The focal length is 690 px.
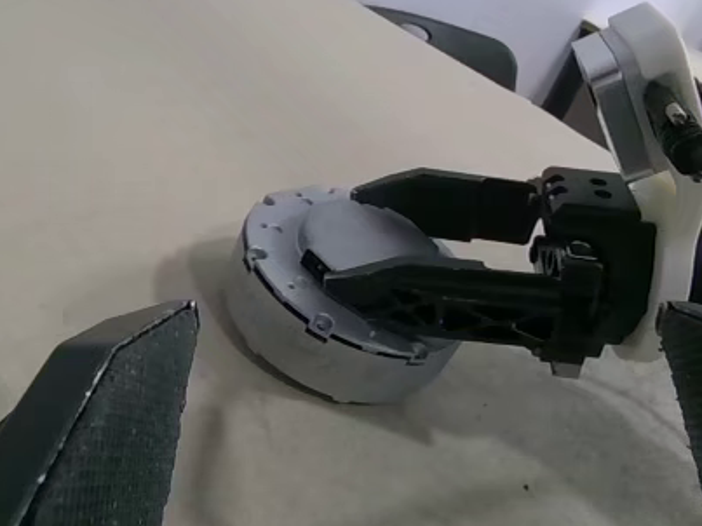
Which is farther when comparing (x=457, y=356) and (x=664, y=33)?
(x=457, y=356)

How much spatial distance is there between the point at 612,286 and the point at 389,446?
0.301 feet

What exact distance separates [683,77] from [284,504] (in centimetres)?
16.7

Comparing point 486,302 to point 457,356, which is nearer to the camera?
point 486,302

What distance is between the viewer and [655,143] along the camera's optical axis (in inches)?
7.77

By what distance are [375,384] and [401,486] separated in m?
0.035

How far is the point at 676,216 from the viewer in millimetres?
202

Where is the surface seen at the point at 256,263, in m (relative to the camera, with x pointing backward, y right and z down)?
(-0.233, -0.032, 0.000)

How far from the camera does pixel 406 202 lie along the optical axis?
27.4 centimetres

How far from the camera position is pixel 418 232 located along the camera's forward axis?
27.1 cm

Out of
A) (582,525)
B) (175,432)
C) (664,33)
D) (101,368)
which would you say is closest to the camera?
(101,368)

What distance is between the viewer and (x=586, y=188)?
22.3 centimetres

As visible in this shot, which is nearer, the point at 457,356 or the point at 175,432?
the point at 175,432

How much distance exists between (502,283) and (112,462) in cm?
15.9

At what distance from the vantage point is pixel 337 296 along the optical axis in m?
0.230

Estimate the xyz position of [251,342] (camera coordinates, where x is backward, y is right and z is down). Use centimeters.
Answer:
(-24.3, -3.5, 2.8)

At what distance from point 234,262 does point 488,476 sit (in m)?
0.119

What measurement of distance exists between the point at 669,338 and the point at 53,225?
0.773 feet

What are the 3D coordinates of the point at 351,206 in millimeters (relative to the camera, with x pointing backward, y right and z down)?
(-270, 0, -22)

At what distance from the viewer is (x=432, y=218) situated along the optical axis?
27.5 centimetres

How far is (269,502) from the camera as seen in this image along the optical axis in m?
0.201

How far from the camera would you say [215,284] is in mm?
275

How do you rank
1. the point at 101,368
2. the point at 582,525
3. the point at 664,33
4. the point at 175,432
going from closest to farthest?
the point at 101,368, the point at 175,432, the point at 664,33, the point at 582,525
